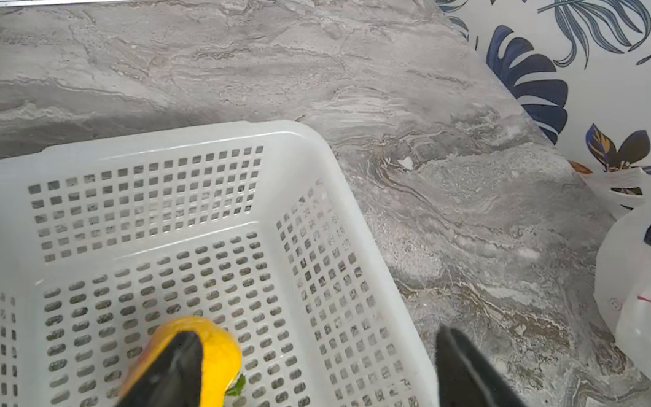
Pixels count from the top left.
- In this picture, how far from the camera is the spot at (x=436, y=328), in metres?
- Maybe 0.434 m.
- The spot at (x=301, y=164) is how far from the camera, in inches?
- Looks like 14.0 in.
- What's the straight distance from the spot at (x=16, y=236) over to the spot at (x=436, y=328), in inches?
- About 14.2 in apart.
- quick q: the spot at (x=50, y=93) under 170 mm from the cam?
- nope
